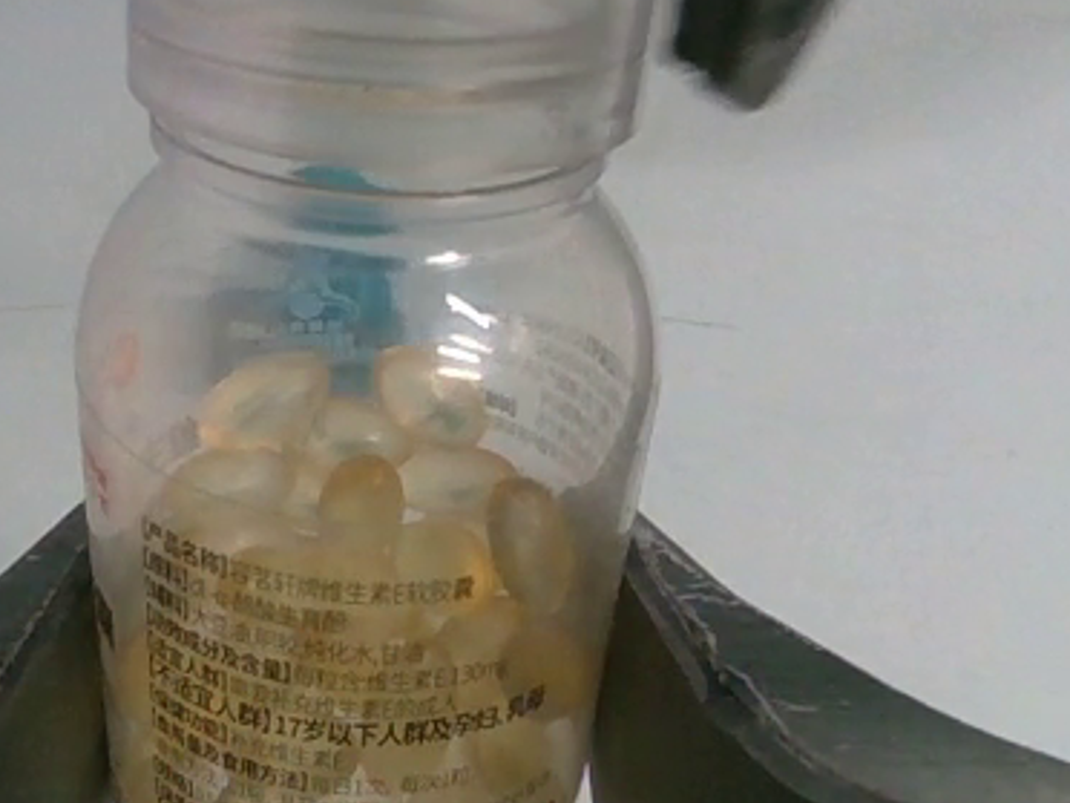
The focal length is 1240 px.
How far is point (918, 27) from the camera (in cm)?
35.7
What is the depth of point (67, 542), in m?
0.122
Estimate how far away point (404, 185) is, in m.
0.086
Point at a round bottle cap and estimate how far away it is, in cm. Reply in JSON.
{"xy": [386, 15], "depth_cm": 7.8}
